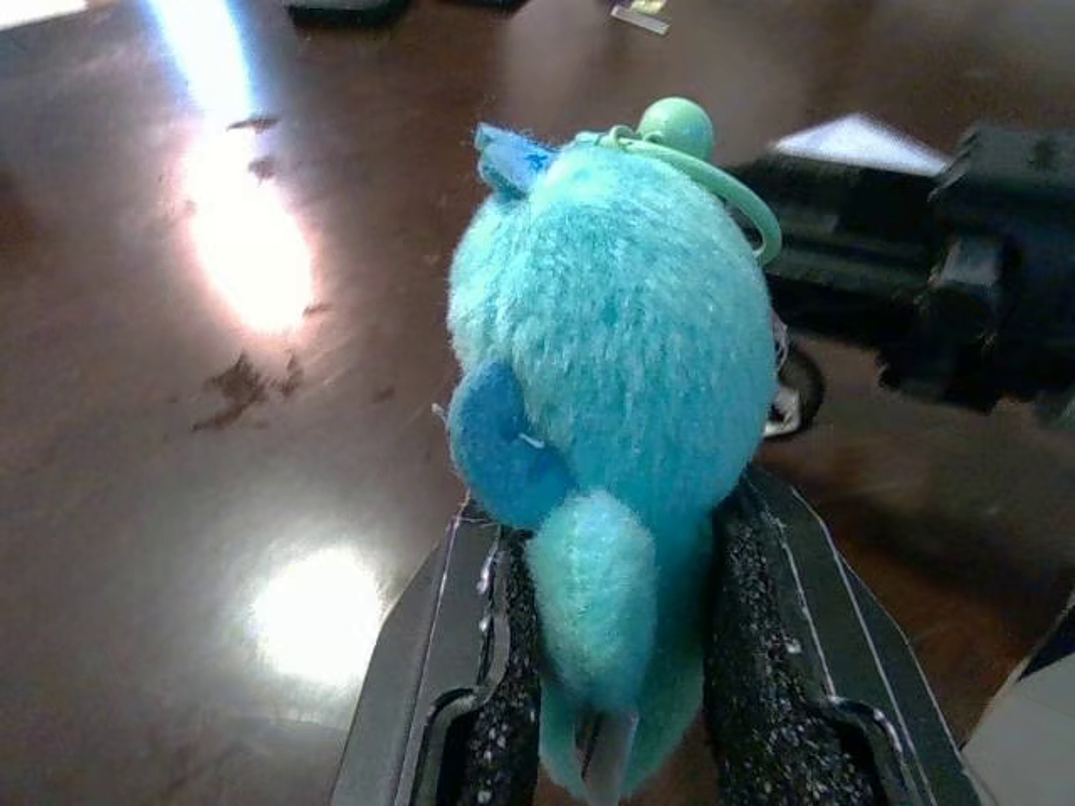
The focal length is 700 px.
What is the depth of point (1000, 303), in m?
0.133
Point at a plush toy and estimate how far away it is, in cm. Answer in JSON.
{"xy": [610, 326], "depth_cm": 7.7}
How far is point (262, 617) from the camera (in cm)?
17.8
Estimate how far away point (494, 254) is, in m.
0.085
